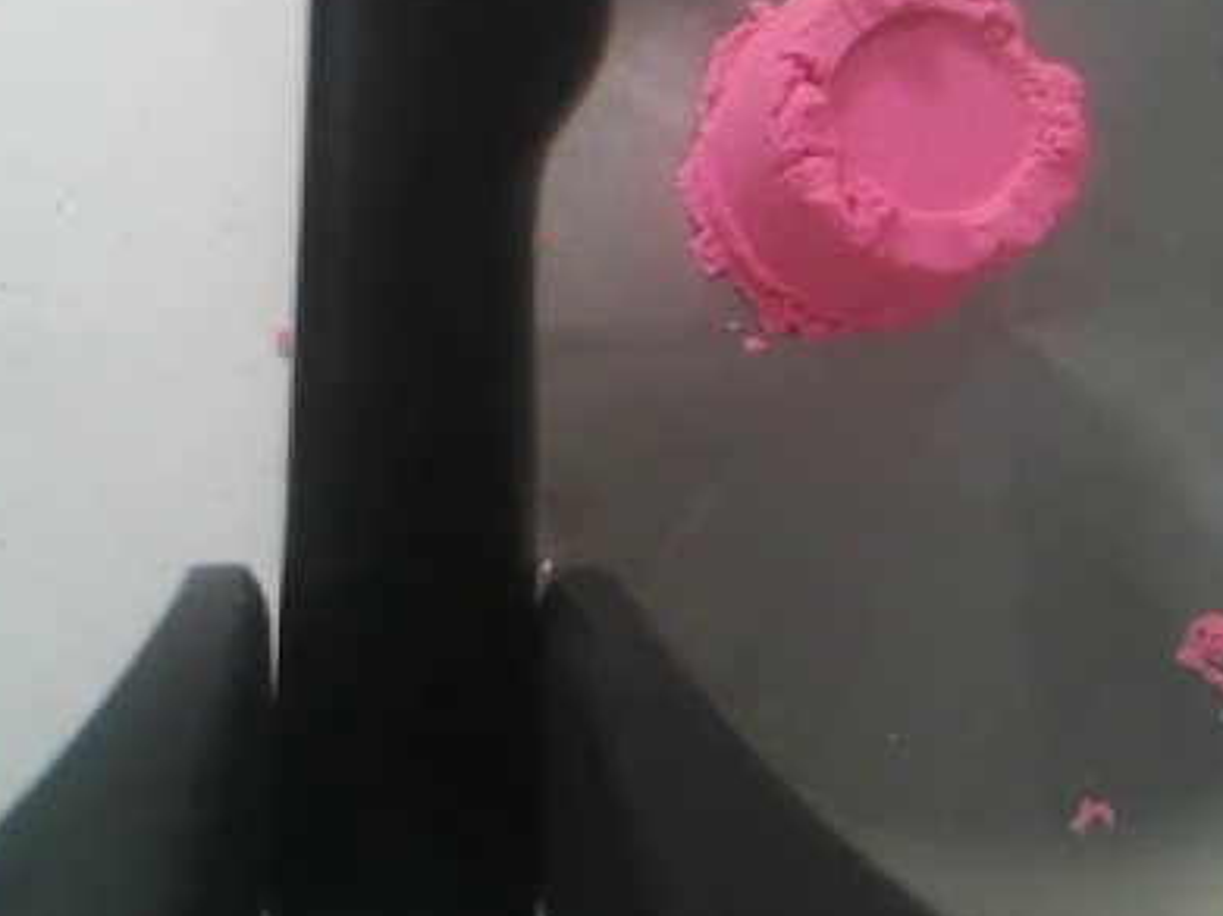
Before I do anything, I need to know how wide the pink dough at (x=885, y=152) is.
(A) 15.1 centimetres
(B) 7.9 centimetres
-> B
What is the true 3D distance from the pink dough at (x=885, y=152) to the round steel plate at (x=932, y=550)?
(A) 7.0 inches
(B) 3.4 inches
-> B
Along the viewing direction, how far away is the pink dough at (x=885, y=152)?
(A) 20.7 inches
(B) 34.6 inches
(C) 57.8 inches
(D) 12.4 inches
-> D
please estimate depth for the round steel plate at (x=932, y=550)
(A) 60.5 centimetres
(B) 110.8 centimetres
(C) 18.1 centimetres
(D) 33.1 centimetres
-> D
